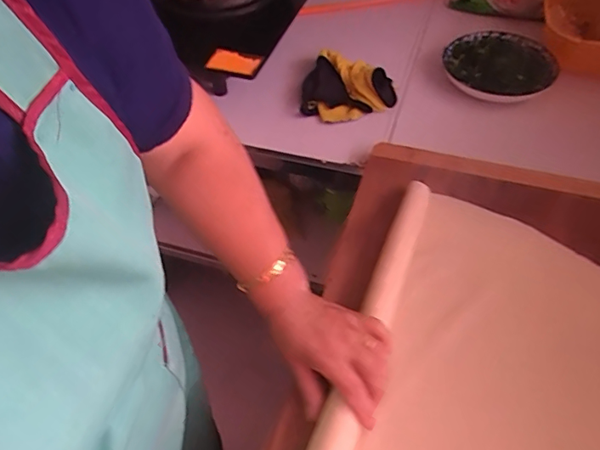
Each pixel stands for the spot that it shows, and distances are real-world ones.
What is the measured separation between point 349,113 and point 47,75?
0.626 meters

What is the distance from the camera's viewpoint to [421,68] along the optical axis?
885 millimetres

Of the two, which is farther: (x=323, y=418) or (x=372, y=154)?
(x=372, y=154)

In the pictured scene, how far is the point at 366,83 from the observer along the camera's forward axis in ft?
2.492

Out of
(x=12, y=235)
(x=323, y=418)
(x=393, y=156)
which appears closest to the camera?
(x=12, y=235)

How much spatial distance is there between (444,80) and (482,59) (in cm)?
6.8

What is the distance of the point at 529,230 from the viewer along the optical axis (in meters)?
0.584

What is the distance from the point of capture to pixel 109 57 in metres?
0.232

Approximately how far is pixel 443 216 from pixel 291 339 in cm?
24.9

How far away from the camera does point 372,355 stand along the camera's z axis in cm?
45.1

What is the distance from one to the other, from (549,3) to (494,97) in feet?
0.831

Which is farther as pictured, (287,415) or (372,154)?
(372,154)

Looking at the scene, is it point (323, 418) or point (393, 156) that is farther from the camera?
point (393, 156)

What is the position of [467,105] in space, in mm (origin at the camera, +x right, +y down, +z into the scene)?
(280, -199, 805)

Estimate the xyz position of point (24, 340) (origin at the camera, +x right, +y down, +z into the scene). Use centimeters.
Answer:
(-10.8, 4.5, 18.9)

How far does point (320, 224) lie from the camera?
3.604ft

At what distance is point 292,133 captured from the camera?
0.770 m

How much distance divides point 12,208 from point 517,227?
21.62 inches

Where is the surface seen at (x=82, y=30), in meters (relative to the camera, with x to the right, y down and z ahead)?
(-0.098, -0.087, 0.217)

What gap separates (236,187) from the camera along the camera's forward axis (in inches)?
16.67

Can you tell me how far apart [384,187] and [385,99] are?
202 millimetres

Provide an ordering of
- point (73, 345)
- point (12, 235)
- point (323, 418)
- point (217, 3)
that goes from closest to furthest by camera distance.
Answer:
point (12, 235)
point (73, 345)
point (323, 418)
point (217, 3)

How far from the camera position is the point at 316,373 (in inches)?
18.12
